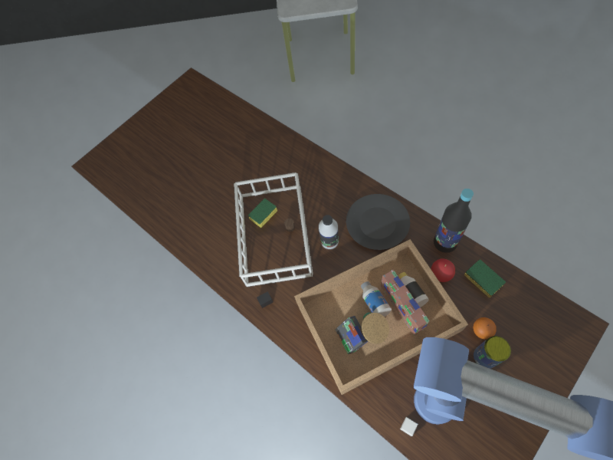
The block at (264, 300) is how far from the camera?
Answer:
133 centimeters
Calculate the distance from the bottle at (414, 289) to the block at (264, 300).
Answer:
46 centimeters
How much further from the lens than pixel (363, 352) is pixel (66, 289)?
Answer:
96 centimeters
Please tell me the depth of the box at (351, 334) as seen from the camera.
Answer:
123 centimeters
